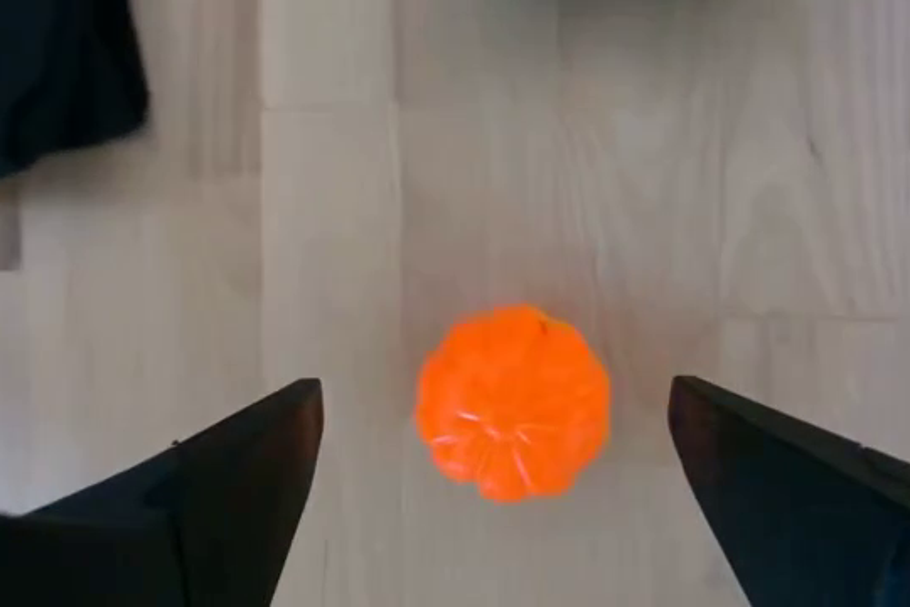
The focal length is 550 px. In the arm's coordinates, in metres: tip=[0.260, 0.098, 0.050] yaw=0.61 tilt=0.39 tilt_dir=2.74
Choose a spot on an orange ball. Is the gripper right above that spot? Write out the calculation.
Orange ball: pixel (511, 402)
Spot straight below the gripper: (506, 378)
Gap right in the image ≈ 0.002 m
Gap up in the image ≈ -0.005 m
Image right, in the arm's axes = (cos(yaw), sin(yaw)) = (cos(0.61), sin(0.61)) = (0.820, 0.573)
Image up, in the arm's axes = (-sin(yaw), cos(yaw)) = (-0.573, 0.820)
Move = gap right × image right + gap up × image up = 0.002 × (0.820, 0.573) + (-0.005) × (-0.573, 0.820) = (0.005, -0.003) m
New position = tip + move = (0.260, 0.098) + (0.005, -0.003) = (0.265, 0.095) m
Length of the move = √(0.005² + (-0.003)²) = 0.006 m
Lined up (within 0.02 m)? 0.006 < 0.02, so yes
